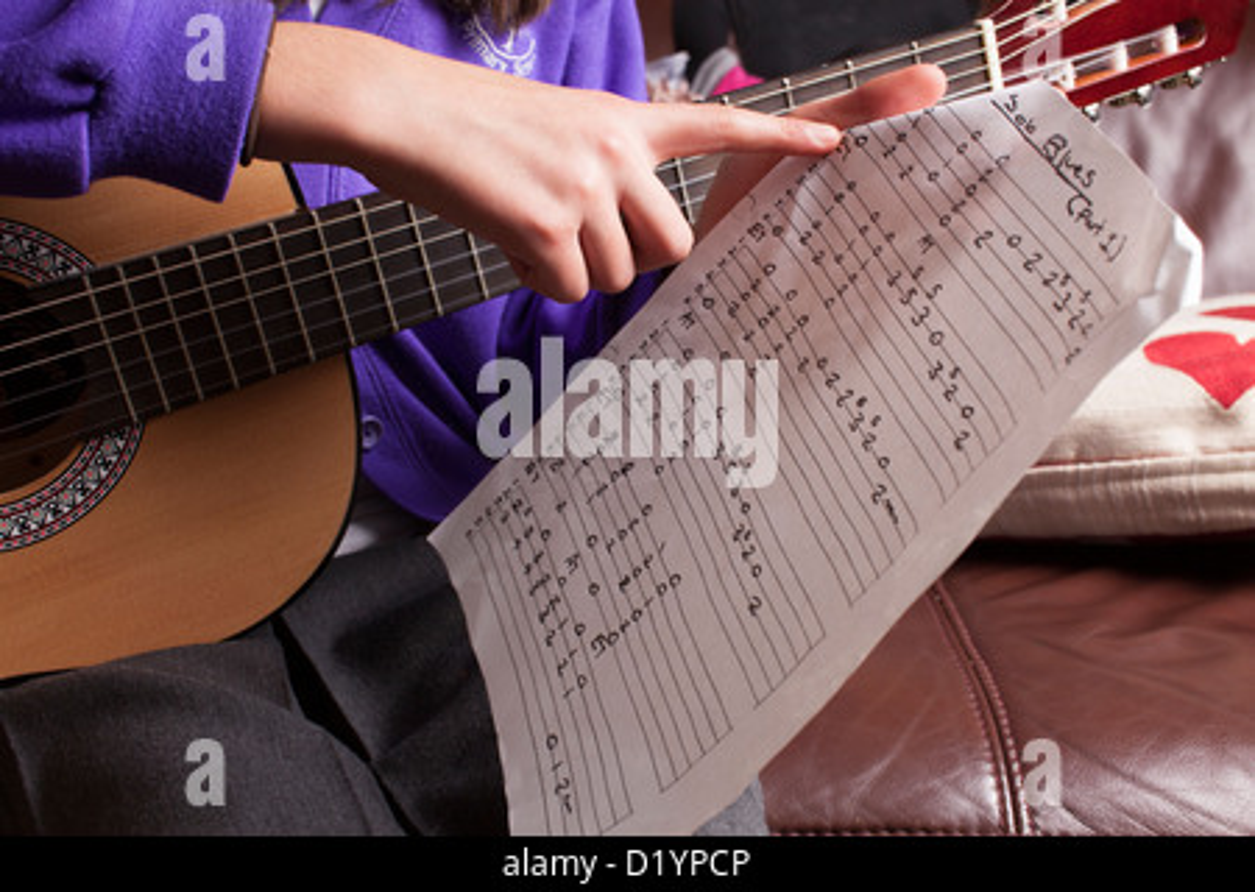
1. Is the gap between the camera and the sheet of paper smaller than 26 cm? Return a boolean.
False
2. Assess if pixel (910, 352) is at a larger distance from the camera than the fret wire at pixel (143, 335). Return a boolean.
False
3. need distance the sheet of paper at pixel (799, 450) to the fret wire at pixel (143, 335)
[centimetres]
About 33.9 cm
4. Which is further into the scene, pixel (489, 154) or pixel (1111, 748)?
Pixel (1111, 748)
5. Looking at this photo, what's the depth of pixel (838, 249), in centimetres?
About 53.5 cm
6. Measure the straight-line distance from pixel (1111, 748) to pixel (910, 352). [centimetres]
About 24.8 cm
